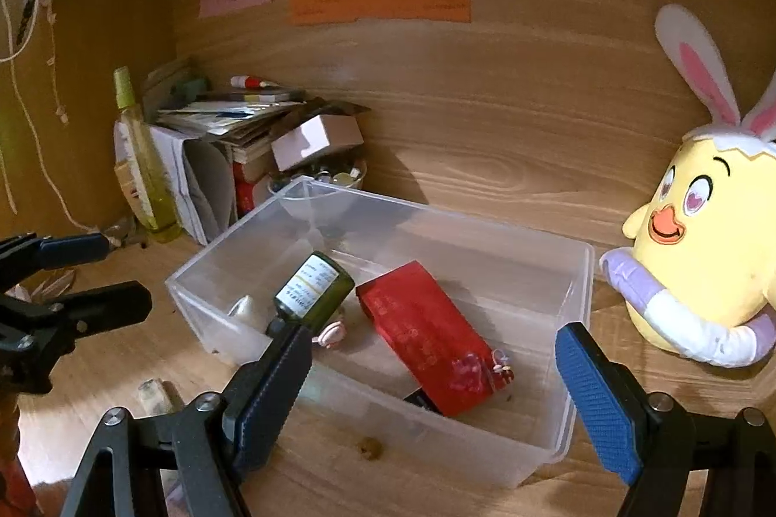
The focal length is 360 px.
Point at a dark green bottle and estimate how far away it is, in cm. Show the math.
Pixel: (313, 293)
Opposite edges: (293, 275), (335, 309)
Apparent size = √((335 - 293)² + (309 - 275)²) = 54 px
Actual size ≈ 3.8 cm
Distance = focal length · actual size / apparent size = 360 · 3.8 / 54 = 25.3 cm
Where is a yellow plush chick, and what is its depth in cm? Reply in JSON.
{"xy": [724, 249], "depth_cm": 16.9}
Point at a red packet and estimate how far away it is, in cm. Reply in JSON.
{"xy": [427, 337], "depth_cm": 23.5}
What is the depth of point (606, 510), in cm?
14.8
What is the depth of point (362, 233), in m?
0.317
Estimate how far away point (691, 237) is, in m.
0.189
